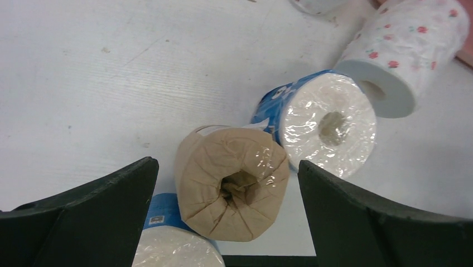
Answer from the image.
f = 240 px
left or right of the gripper, the roll @ (408, 41)? Use a full sentence. Answer: Relative to the gripper, the roll @ (408, 41) is on the right.
Estimate how much forward motion is left before the fingertips draw even with the roll @ (408, 41). Roughly is fine. Use a full sentence. Answer: Along the gripper's pointing direction, the roll @ (408, 41) lies ahead of the fingertips by 16 centimeters.
